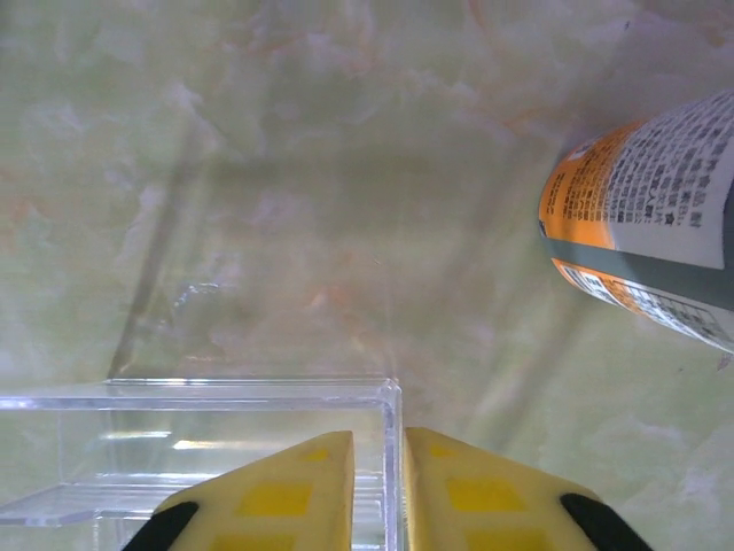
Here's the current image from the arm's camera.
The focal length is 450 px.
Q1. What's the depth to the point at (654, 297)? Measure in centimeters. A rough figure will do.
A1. I'd say 9 centimeters.

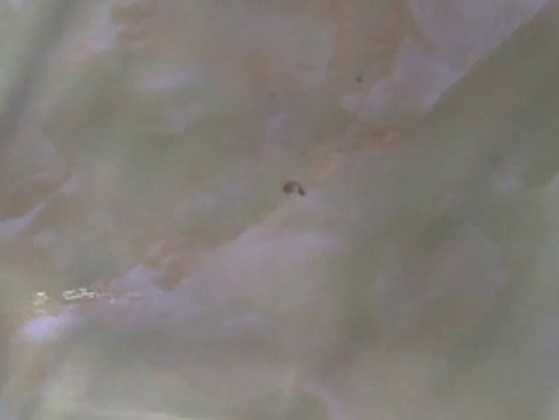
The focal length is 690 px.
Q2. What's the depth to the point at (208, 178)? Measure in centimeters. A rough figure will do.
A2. I'd say 14 centimeters.

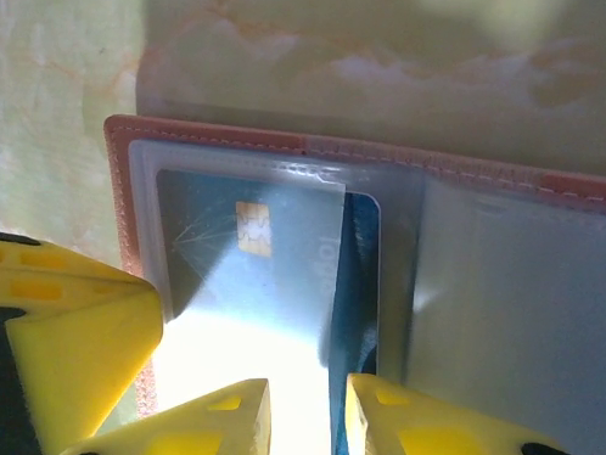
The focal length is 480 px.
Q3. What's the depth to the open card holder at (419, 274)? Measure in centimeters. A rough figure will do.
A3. I'd say 9 centimeters.

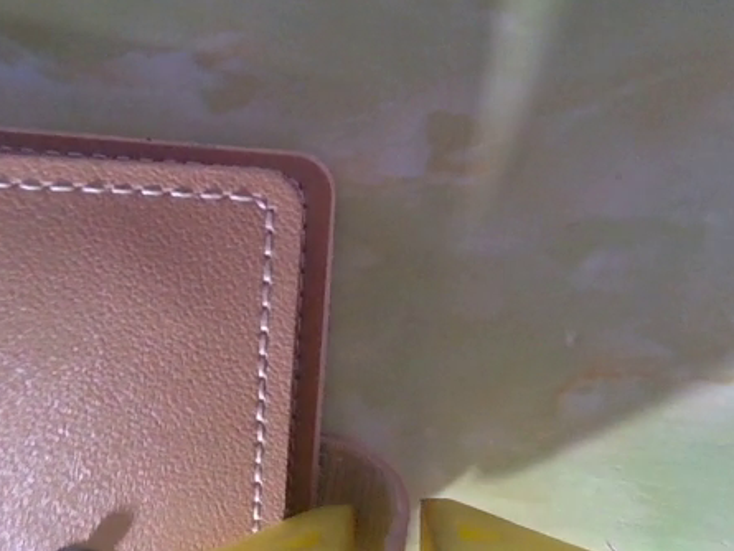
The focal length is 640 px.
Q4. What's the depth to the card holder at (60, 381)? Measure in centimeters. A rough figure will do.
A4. I'd say 8 centimeters.

